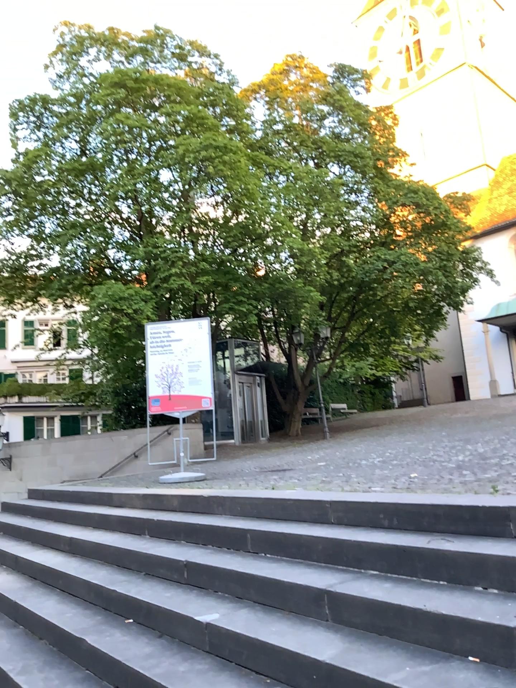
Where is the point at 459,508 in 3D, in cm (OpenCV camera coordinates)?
(99, 84, 280)

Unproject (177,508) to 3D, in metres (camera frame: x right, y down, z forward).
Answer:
(-0.67, 1.45, 4.82)

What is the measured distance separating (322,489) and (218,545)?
82cm

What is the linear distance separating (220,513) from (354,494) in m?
1.25

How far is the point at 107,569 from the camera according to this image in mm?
4156

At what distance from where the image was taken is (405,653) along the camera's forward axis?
2.14 m

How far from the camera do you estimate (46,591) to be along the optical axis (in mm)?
4273

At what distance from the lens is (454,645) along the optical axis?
2105mm

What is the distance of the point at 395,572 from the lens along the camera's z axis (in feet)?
8.93

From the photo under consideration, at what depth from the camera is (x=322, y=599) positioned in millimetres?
2619

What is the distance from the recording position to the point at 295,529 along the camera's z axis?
3.36 metres

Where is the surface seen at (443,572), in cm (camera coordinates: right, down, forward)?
(83, 105, 253)

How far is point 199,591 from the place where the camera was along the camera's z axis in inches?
131

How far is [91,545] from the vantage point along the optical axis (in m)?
4.67
